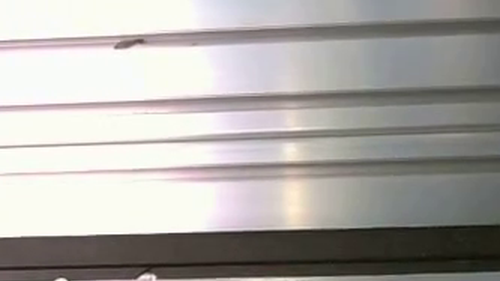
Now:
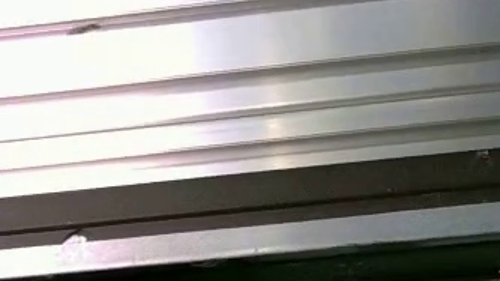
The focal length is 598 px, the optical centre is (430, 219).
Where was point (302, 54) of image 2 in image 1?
[335, 83]
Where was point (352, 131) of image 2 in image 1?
[377, 159]
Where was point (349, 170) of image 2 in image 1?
[388, 234]
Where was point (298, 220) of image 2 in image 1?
[341, 274]
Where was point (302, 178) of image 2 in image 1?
[347, 238]
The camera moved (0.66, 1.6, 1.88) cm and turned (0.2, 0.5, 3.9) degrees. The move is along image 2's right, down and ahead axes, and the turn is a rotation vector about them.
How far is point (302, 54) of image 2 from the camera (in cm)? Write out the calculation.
Same point in image 1: (335, 83)
Lens distortion: small
Without the rotation = (335, 83) rotated by (-0.2, -0.5, -3.9) degrees = (321, 92)
Parallax in y = 92 - 54 = 38 px
Pixels from centre = 92 - 219 = -127 px
Depth = (focal length * move down - pixels from centre * move ahead) / parallax = (598 * 1.6 - (-127) * 1.88) / 38 = (956.8 - (-238.76)) / 38 = 1195.56 / 38 = 31.5 cm
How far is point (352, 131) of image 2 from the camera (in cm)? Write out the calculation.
Same point in image 1: (377, 159)
Lens distortion: small
Without the rotation = (377, 159) rotated by (-0.2, -0.5, -3.9) degrees = (368, 165)
Parallax in y = 165 - 131 = 34 px
Pixels from centre = 165 - 219 = -54 px
Depth = (focal length * move down - pixels from centre * move ahead) / parallax = (598 * 1.6 - (-54) * 1.88) / 34 = (956.8 - (-101.52)) / 34 = 1058.32 / 34 = 31.1 cm
